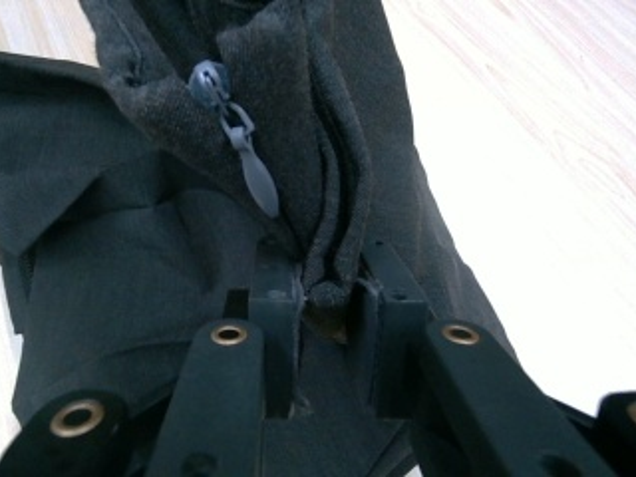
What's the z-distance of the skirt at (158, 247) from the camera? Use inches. 9.3
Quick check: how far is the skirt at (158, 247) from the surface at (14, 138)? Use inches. 4.9
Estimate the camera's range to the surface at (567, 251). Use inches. 10.8
